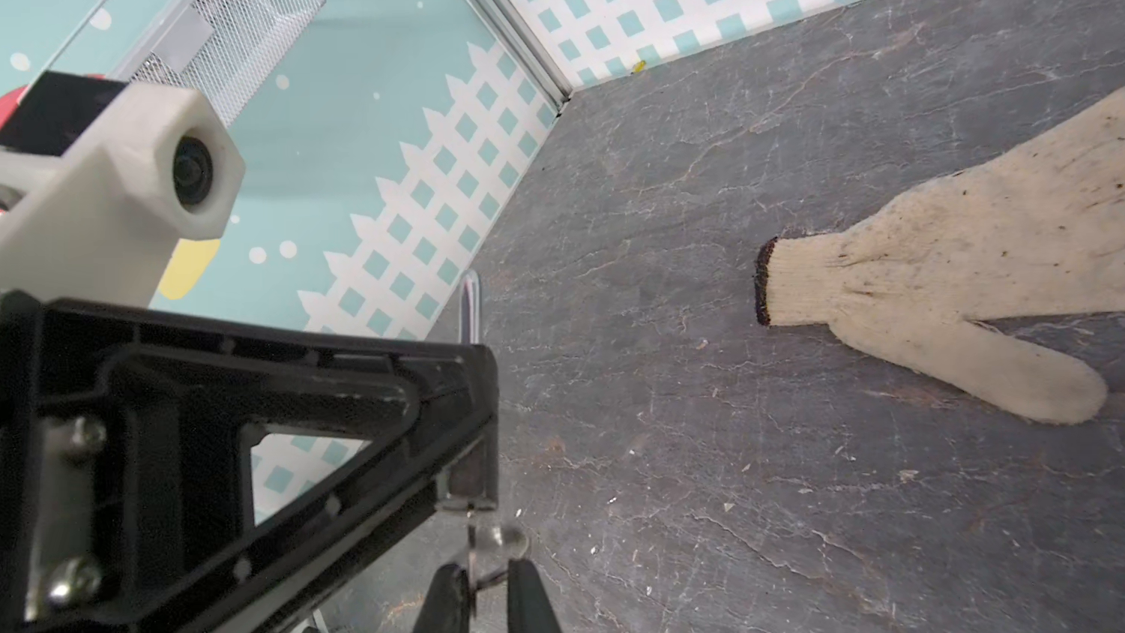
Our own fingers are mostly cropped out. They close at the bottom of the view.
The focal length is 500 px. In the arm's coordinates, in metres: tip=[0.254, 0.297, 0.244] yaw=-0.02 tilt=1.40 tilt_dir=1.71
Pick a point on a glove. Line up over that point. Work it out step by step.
Glove: pixel (1078, 225)
Where the gripper would land: (484, 598)
Gap right in the picture ~ 0.199 m
Gap up in the picture ~ 0.173 m
Picture right, in the arm's axes = (cos(yaw), sin(yaw)) = (cos(-0.02), sin(-0.02)) = (1.000, -0.020)
Picture up, in the arm's axes = (-sin(yaw), cos(yaw)) = (0.020, 1.000)
Move = gap right * picture right + gap up * picture up = 0.199 * (1.000, -0.020) + 0.173 * (0.020, 1.000) = (0.202, 0.169) m
Target = tip + move = (0.254, 0.297) + (0.202, 0.169) = (0.456, 0.466) m
Length of the move = sqrt(0.202**2 + 0.169**2) = 0.263 m
Lined up already (within 0.02 m)? 0.263 >= 0.02, so no
